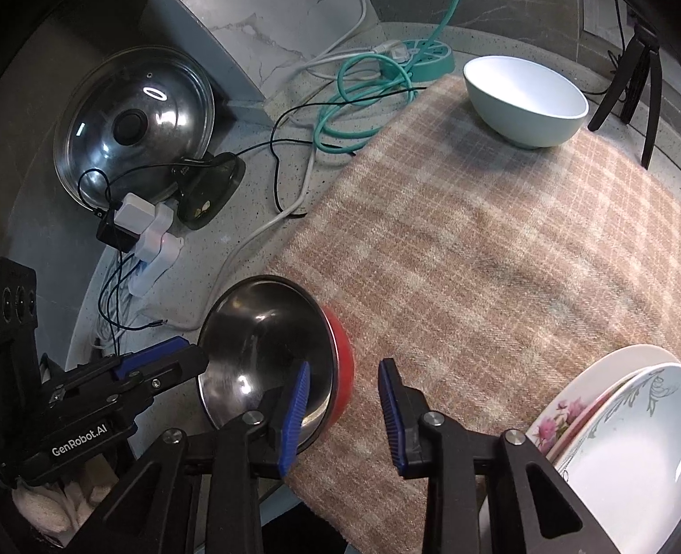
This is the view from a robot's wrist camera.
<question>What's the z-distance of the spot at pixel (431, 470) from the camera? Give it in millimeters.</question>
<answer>about 60 millimeters</answer>
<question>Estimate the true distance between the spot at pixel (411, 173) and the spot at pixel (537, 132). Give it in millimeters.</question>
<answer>about 113 millimeters</answer>
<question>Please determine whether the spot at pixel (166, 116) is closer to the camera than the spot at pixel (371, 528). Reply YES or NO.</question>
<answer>NO</answer>
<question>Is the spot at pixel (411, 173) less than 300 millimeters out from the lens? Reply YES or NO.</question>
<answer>YES</answer>
